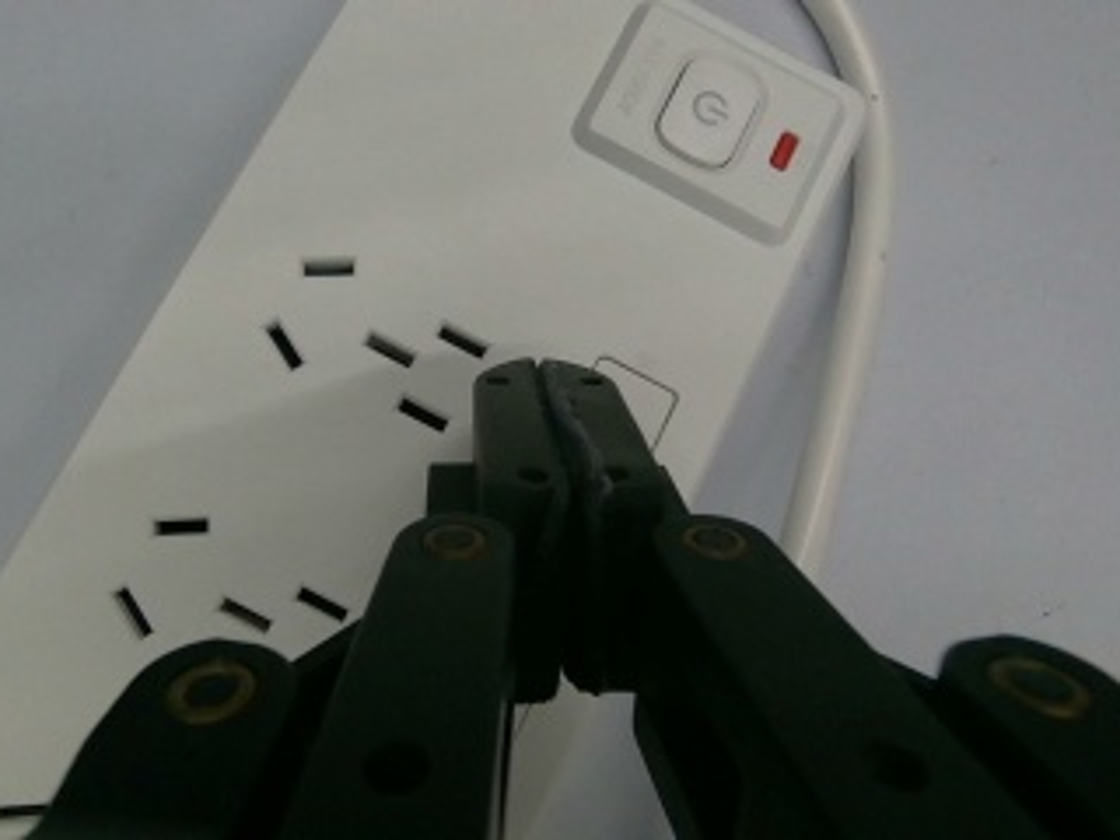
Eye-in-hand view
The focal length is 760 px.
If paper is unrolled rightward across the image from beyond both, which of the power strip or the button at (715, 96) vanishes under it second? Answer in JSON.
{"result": "the button"}
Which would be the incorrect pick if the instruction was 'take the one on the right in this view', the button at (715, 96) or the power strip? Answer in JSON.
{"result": "the power strip"}
